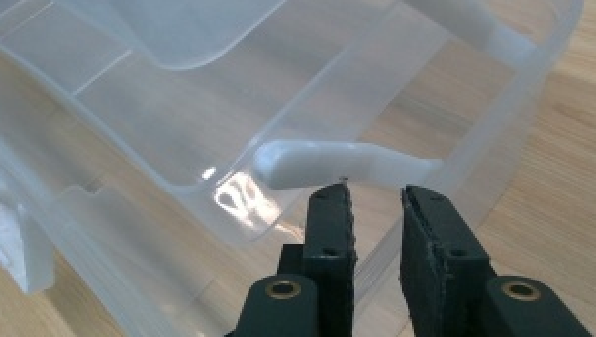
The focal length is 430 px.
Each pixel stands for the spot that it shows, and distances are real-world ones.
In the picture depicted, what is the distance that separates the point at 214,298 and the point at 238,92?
0.15 m

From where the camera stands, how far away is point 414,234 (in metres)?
0.09

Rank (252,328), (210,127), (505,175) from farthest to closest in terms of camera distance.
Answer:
(210,127)
(505,175)
(252,328)

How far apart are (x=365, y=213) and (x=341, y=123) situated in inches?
2.53

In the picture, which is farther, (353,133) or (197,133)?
(197,133)

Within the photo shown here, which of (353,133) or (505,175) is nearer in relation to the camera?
(505,175)

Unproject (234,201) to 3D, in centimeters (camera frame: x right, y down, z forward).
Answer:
(-3.6, 1.9, 25.3)

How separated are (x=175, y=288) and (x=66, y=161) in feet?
0.46

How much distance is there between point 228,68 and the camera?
32.6 cm

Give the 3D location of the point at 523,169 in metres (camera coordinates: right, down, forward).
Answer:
(0.120, 0.000, 0.218)

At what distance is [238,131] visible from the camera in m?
0.29

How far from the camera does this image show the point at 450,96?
0.848 ft

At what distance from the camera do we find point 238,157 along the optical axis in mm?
264

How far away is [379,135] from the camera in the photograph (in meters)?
0.25

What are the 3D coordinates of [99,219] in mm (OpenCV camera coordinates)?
(-122, 32, 275)

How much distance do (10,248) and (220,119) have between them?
0.14 metres

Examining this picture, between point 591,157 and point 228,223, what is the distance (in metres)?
0.20

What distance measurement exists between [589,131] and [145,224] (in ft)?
0.84

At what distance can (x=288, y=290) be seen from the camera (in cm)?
7.5

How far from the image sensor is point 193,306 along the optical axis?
226 millimetres

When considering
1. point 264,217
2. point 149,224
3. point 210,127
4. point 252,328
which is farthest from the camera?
point 210,127

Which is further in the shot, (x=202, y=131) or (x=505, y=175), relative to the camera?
(x=202, y=131)

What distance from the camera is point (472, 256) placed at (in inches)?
2.85
